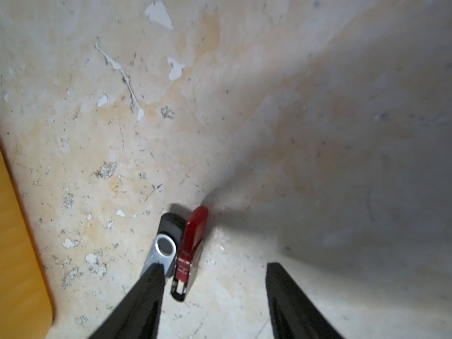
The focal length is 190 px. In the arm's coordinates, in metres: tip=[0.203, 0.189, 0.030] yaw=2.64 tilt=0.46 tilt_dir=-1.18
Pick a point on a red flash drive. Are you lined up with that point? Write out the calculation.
Red flash drive: at (190, 251)
Where the gripper would land: (220, 247)
Gap right in the picture ≈ -0.014 m
Gap up in the picture ≈ 0.004 m
Picture right, in the arm's axes = (cos(yaw), sin(yaw)) = (cos(2.64), sin(2.64)) = (-0.877, 0.481)
Picture up, in the arm's axes = (-sin(yaw), cos(yaw)) = (-0.481, -0.877)
Move = gap right × picture right + gap up × picture up = -0.014 × (-0.877, 0.481) + 0.004 × (-0.481, -0.877) = (0.010, -0.010) m
Goal = tip + move = (0.203, 0.189) + (0.010, -0.010) = (0.213, 0.179) m
Length of the move = √(0.010² + (-0.010)²) = 0.014 m
Lined up (within 0.02 m)? 0.014 < 0.02, so yes
